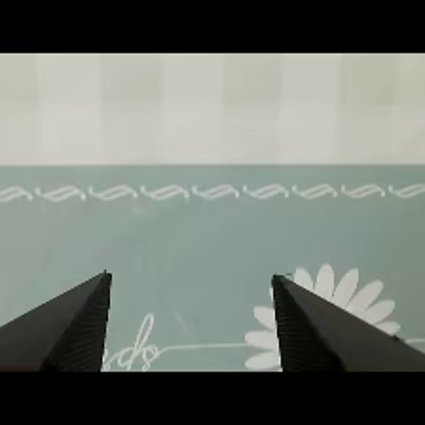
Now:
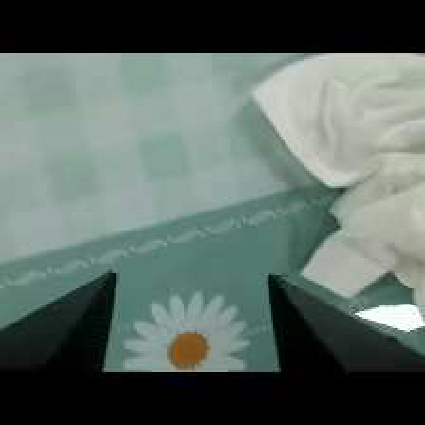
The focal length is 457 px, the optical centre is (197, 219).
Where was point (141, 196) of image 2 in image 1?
[325, 123]
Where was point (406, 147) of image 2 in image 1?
out of view
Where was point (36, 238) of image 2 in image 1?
[190, 139]
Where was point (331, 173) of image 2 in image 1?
out of view
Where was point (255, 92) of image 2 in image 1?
out of view
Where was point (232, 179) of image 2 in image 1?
out of view
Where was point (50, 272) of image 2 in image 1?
[192, 185]
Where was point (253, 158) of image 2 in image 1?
out of view
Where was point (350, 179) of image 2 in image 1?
out of view
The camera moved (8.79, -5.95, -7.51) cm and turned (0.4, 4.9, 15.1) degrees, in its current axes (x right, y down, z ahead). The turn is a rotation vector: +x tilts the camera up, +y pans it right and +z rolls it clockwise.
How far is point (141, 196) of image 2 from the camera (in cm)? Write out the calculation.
Same point in image 1: (325, 123)
Lens distortion: small
With the camera's turn undone = (325, 123) rotated by (-0.4, -4.9, -15.1) degrees = (256, 104)
Parallax in x = 256 - 141 = 115 px
Pixels from centre = 256 - 197 = 59 px
Depth = (focal length × move right - pixels from centre × move ahead) / parallax = (457 × 8.79 - 59 × (-7.51)) / 115 = (4017.03 - (-443.09)) / 115 = 4460.12 / 115 = 38.8 cm
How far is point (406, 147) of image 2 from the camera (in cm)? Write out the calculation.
Same point in image 1: out of view, so can't triangulate
Depth ≈ 43.6 cm
